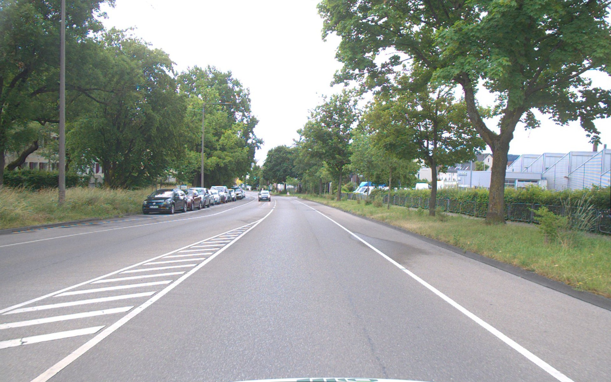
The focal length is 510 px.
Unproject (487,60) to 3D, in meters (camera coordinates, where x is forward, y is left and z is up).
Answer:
(13.01, -4.48, 3.08)

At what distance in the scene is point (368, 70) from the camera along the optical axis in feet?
63.0

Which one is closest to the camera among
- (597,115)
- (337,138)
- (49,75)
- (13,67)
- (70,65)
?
(597,115)

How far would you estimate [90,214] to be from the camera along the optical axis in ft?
82.1

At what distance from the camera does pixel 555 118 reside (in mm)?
16498

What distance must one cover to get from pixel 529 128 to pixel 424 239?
660 cm

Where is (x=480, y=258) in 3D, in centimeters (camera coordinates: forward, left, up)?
(1169, -386, -153)

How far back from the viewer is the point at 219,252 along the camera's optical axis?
41.6 feet

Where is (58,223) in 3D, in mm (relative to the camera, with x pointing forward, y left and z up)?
(21212, 10423, -1415)

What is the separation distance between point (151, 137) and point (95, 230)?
2495 centimetres

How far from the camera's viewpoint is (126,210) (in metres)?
28.9

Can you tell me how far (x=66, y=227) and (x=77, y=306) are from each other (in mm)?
15622

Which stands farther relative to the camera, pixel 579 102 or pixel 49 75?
pixel 49 75

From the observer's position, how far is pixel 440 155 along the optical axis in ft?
76.2

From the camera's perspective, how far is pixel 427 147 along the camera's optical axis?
2563 cm

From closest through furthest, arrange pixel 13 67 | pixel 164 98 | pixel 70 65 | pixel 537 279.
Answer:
pixel 537 279, pixel 13 67, pixel 70 65, pixel 164 98

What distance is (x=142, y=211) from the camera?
31663mm

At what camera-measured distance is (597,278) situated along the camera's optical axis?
7978 millimetres

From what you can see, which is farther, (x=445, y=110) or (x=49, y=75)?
(x=49, y=75)

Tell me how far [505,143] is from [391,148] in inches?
271

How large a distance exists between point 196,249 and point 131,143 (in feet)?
102

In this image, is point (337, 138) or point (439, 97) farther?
point (337, 138)

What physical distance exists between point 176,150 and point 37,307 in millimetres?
37190
